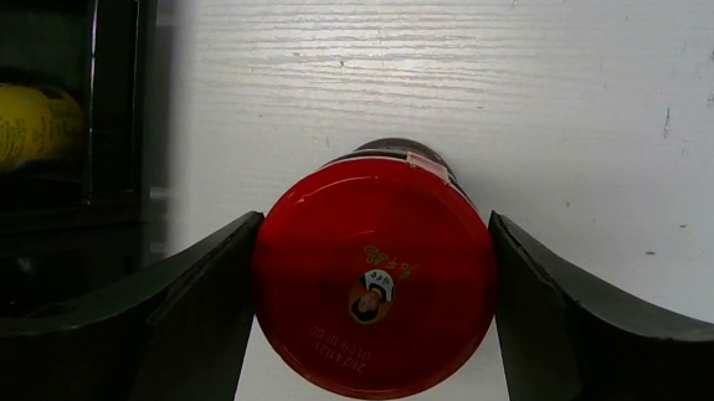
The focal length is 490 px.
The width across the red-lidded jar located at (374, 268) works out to 2.5 inches.
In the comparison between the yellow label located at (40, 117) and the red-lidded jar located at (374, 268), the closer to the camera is the red-lidded jar.
